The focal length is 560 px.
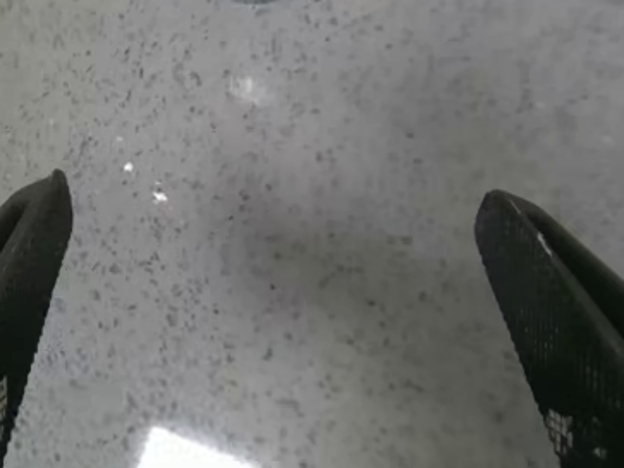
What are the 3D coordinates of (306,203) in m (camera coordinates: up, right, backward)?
(0.013, -0.003, -0.243)

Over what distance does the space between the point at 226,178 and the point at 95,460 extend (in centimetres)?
13.1

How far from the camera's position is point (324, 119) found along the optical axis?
0.25 m

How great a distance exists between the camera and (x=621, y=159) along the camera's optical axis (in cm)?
24.9

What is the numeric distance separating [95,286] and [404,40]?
0.17 m

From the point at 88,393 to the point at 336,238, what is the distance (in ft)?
0.41

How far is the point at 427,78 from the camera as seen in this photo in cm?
25.4

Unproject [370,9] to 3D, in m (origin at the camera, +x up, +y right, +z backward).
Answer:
(0.102, 0.026, -0.259)

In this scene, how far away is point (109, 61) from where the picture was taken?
0.25 m

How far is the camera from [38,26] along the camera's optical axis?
255 mm

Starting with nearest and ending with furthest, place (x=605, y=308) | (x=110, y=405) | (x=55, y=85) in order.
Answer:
(x=605, y=308) → (x=110, y=405) → (x=55, y=85)

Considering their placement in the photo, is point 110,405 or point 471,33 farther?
point 471,33

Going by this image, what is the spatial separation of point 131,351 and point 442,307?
0.13 metres

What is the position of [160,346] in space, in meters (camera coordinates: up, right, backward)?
(-0.048, -0.064, -0.230)

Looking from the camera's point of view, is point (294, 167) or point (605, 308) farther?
point (294, 167)

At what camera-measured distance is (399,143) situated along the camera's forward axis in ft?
0.81

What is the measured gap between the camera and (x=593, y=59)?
257mm

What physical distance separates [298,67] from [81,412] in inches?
7.00

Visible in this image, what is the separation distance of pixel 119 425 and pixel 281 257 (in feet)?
0.32

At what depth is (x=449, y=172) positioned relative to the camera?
0.25 meters

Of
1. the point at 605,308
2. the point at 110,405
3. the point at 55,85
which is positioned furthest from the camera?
the point at 55,85

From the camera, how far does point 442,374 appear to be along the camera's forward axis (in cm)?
23.2
